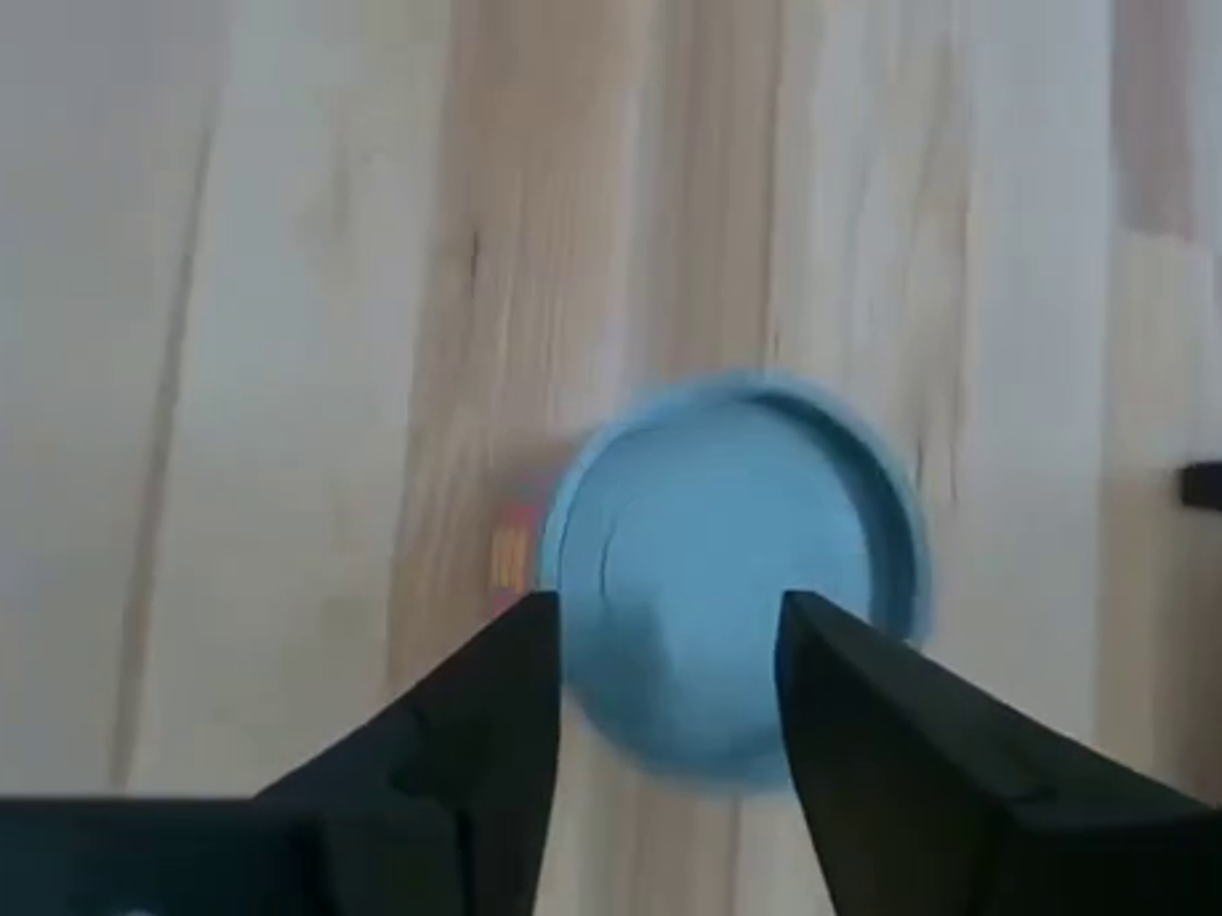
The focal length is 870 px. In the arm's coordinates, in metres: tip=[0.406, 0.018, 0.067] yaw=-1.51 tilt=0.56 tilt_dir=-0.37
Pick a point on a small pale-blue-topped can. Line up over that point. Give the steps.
Small pale-blue-topped can: at (730, 581)
Spot straight below the gripper: (627, 631)
Offset right in the image ≈ 0.018 m
Offset up in the image ≈ 0.008 m
Image right, in the arm's axes = (cos(yaw), sin(yaw)) = (cos(-1.51), sin(-1.51)) = (0.061, -0.998)
Image up, in the arm's axes = (-sin(yaw), cos(yaw)) = (0.998, 0.061)
Move = offset right * image right + offset up * image up = 0.018 * (0.061, -0.998) + 0.008 * (0.998, 0.061) = (0.009, -0.017) m
Goal = tip + move = (0.406, 0.018) + (0.009, -0.017) = (0.415, 0.001) m
Distance to move = sqrt(0.009^2 + (-0.017)^2) = 0.019 m
Lined up to begin with (within 0.02 m)? 0.019 < 0.02, so yes
